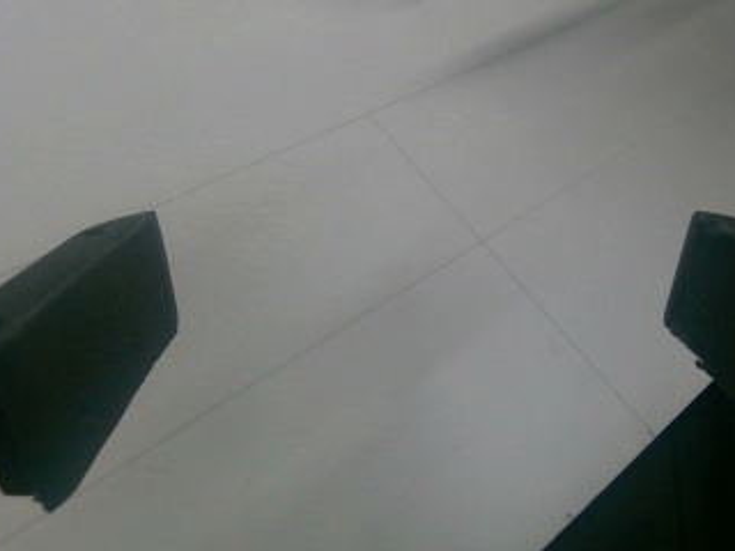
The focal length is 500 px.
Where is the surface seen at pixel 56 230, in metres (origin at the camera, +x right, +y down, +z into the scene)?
(-0.131, -0.019, 0.215)

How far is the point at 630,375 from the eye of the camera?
0.678 ft

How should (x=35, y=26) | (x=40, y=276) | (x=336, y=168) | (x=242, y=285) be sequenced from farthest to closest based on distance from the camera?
(x=35, y=26), (x=336, y=168), (x=242, y=285), (x=40, y=276)

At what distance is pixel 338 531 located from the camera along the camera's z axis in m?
0.170

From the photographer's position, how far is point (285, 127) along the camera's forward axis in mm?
254

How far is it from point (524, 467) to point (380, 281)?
94mm

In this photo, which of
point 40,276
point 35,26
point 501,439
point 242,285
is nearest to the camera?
point 40,276

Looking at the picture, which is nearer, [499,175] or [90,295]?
[90,295]

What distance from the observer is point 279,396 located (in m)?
0.191

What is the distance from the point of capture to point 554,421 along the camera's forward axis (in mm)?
195

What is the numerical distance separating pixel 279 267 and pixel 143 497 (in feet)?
0.322

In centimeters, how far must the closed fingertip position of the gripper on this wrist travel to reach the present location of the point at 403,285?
11.0

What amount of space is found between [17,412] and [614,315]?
0.222 m

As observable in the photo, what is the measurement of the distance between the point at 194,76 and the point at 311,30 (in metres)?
0.074

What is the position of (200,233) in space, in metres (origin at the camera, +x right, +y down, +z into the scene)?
(-0.072, -0.019, 0.221)

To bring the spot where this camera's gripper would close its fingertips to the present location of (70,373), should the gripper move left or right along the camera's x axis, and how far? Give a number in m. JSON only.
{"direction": "left", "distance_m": 0.046}

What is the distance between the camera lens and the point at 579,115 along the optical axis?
0.907 ft

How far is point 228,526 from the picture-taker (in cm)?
16.8

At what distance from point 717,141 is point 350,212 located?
22.0 cm

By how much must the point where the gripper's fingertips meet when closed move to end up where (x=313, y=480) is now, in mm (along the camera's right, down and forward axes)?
(-28, 77, 70)

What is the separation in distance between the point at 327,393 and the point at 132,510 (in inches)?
2.96

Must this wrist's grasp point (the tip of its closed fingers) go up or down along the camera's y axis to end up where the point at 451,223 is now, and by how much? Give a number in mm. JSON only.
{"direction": "up", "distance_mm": 20}

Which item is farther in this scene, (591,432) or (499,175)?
(499,175)

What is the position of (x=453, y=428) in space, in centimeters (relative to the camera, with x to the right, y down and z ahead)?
(3.3, 5.9, 19.0)

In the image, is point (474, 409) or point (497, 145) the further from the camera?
point (497, 145)

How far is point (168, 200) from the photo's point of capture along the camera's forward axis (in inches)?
8.95

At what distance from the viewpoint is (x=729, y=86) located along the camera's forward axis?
30.1 centimetres
